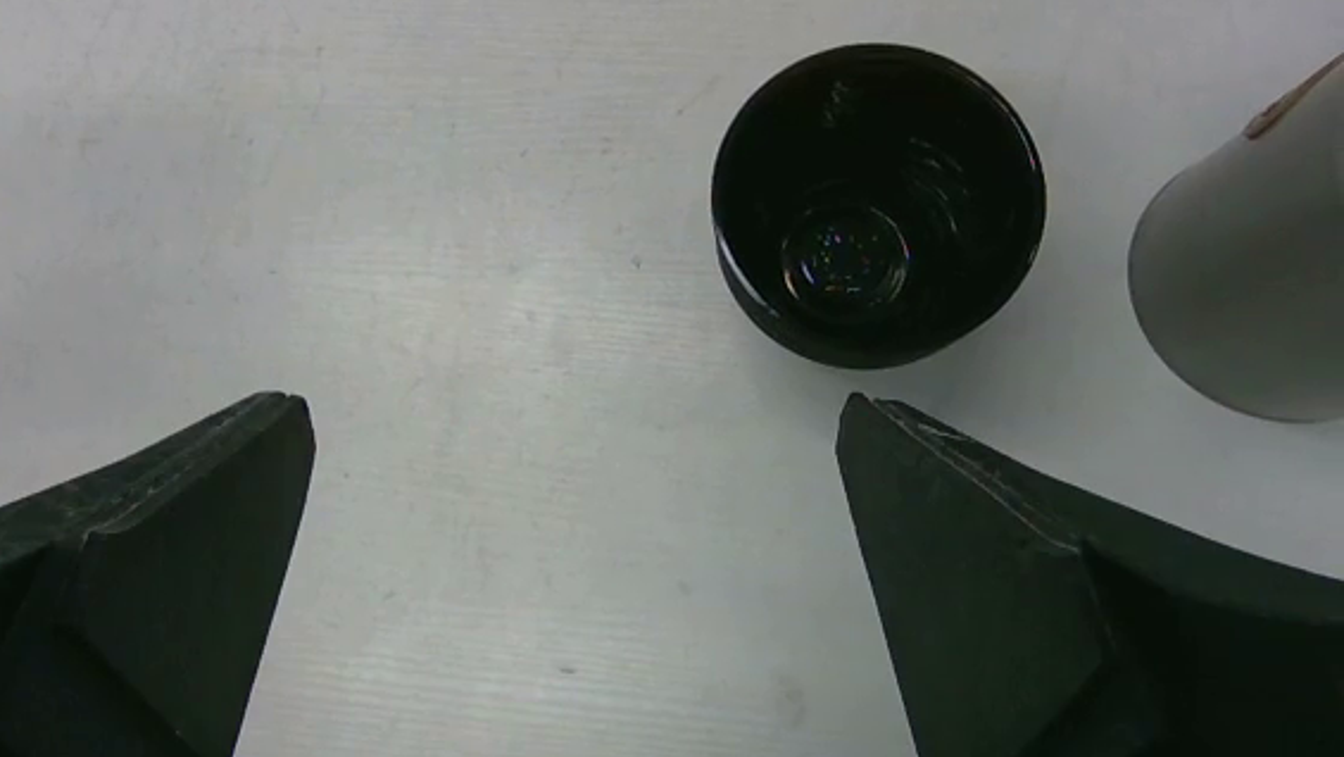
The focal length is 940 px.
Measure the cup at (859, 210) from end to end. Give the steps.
Actual size ≈ 9.0 cm
Opposite edges: (727, 277), (1025, 128)
Size in pixels = √((1025 − 727)² + (277 − 128)²) = 333 px
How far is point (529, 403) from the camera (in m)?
0.390
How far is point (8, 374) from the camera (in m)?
0.437
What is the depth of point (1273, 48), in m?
0.367
